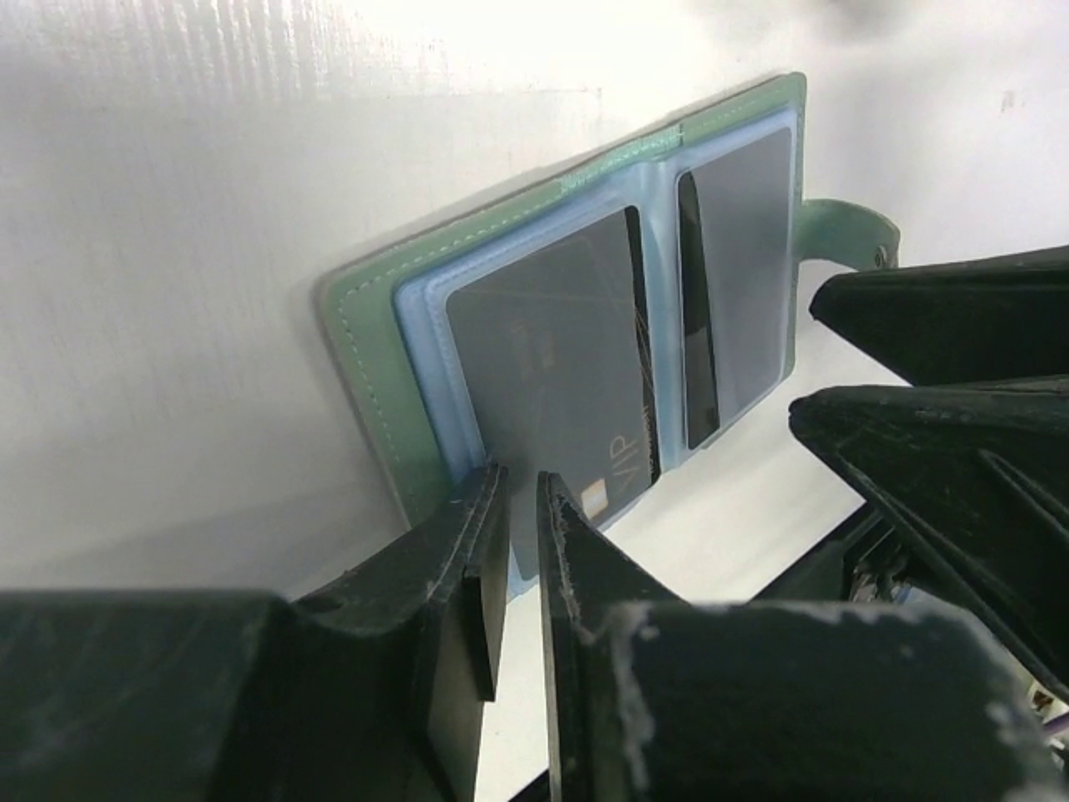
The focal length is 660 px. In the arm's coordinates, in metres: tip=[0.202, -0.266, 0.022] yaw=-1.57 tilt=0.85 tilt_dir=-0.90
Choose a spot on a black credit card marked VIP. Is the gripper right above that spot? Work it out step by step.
Black credit card marked VIP: pixel (560, 368)
Where the gripper would land: (507, 470)
Offset right in the picture ≈ 0.016 m
Offset up in the picture ≈ 0.022 m
Picture right, in the arm's axes = (cos(yaw), sin(yaw)) = (cos(-1.57), sin(-1.57)) = (0.001, -1.000)
Picture up, in the arm's axes = (-sin(yaw), cos(yaw)) = (1.000, 0.001)
Move = offset right · picture right + offset up · picture up = 0.016 · (0.001, -1.000) + 0.022 · (1.000, 0.001) = (0.022, -0.016) m
Goal = tip + move = (0.202, -0.266) + (0.022, -0.016) = (0.224, -0.282) m
Distance to move = √(0.022² + (-0.016)²) = 0.027 m
Lined up (within 0.02 m)? 0.027 ≥ 0.02, so no
